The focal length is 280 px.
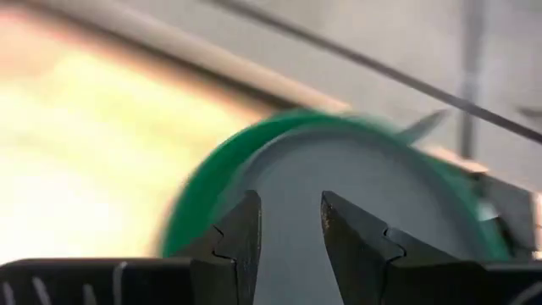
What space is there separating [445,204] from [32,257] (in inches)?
14.10

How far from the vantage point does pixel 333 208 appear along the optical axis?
0.092 metres

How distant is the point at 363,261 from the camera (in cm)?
7.2

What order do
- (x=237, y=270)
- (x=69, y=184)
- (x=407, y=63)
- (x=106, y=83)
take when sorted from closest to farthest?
(x=237, y=270) → (x=69, y=184) → (x=106, y=83) → (x=407, y=63)

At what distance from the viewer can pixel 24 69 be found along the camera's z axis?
0.263 meters

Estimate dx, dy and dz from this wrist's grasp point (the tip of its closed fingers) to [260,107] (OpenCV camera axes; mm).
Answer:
(-22, -71, 198)

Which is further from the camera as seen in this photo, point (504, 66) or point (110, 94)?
point (504, 66)

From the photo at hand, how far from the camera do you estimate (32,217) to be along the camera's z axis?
221mm

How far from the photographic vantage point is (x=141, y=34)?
0.308 metres

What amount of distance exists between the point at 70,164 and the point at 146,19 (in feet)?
0.604

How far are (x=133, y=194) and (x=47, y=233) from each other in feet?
0.226

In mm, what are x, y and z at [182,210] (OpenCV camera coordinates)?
(-66, 42, 204)

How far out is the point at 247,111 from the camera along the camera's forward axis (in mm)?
301

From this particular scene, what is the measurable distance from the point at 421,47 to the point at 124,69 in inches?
41.74

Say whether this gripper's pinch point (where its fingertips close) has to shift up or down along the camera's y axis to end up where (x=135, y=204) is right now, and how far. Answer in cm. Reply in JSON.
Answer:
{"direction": "down", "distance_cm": 2.6}

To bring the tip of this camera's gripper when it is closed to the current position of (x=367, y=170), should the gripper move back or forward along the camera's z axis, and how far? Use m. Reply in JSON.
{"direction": "forward", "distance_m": 0.150}

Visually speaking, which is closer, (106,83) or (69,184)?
(69,184)

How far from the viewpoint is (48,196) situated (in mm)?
229

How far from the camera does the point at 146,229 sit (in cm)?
23.6

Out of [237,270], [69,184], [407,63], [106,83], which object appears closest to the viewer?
[237,270]

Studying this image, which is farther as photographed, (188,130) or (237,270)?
(188,130)

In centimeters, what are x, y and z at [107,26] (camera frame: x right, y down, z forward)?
(-18.1, -14.1, 30.0)

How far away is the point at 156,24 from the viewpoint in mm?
317

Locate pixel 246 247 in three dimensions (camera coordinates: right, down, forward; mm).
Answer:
(-6, 24, 69)

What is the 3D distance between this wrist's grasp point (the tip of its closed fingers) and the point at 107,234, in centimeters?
19.5

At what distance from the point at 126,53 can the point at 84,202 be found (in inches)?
6.43
